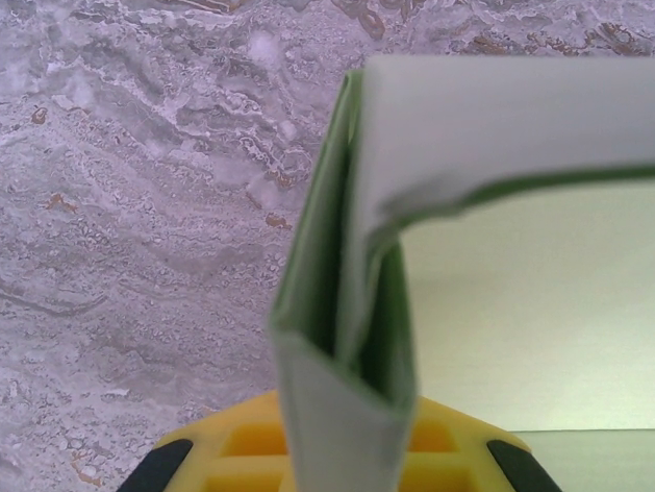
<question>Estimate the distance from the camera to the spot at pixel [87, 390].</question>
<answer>0.162 m</answer>
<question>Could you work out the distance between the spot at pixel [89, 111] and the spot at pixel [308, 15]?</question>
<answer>0.118 m</answer>
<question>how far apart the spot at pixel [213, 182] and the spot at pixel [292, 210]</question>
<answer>0.038 m</answer>
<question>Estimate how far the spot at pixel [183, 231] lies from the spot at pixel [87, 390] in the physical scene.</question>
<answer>0.073 m</answer>
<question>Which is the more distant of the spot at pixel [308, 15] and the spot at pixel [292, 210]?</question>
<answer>the spot at pixel [308, 15]</answer>
